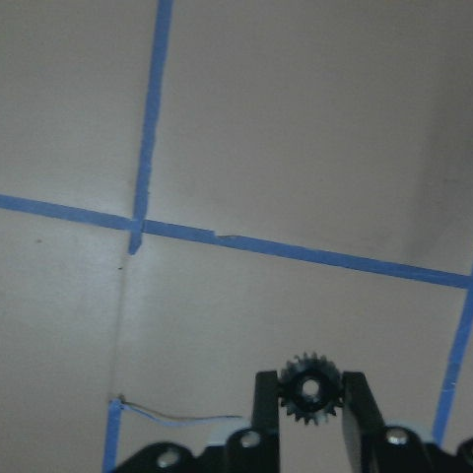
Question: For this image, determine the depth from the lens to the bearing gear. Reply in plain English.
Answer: In camera coordinates, the bearing gear has a depth of 14.9 cm.

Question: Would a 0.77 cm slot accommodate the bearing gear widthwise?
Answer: no

